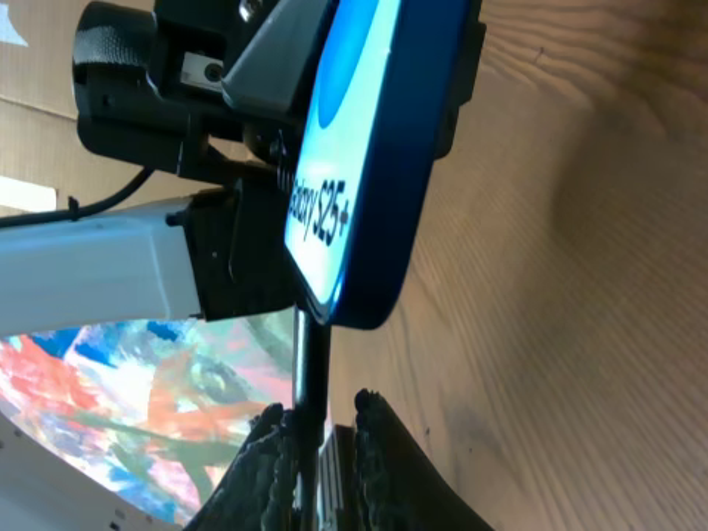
(1) Which object has the greater depth, the spot at (425, 247) or the spot at (621, 496)?
Solution: spot at (425, 247)
(2) Looking at this photo, is the spot at (652, 457) or the spot at (89, 455) farther from where the picture was taken?
Solution: spot at (89, 455)
(3) How far off is the spot at (93, 266) from whoever took this picture in cm? A rough figure will do. Just the number.
Solution: 21
(4) Let me know the depth of the spot at (139, 220). In cm, please. A rough figure will do. Just the number.
Solution: 21
(5) From the camera, how far is the spot at (699, 345) in cm? A rough figure will do. Just the number.
Solution: 20
